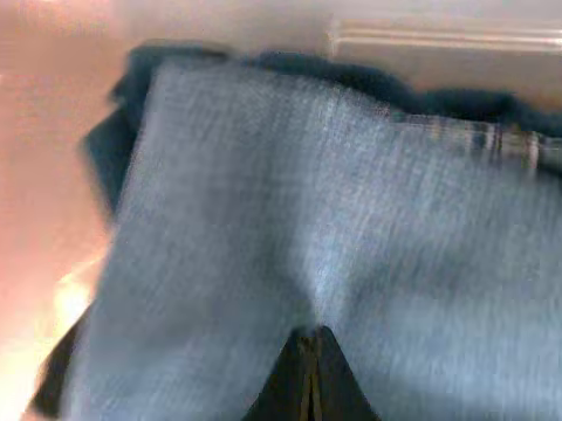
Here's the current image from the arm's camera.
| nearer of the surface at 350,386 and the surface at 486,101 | The surface at 350,386. |
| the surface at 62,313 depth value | 27.1 cm. |
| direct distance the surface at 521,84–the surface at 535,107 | 1.3 cm. |
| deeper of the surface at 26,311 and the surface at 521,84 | The surface at 26,311. |
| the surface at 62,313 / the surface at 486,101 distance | 29.2 cm. |
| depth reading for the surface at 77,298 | 26.4 cm. |
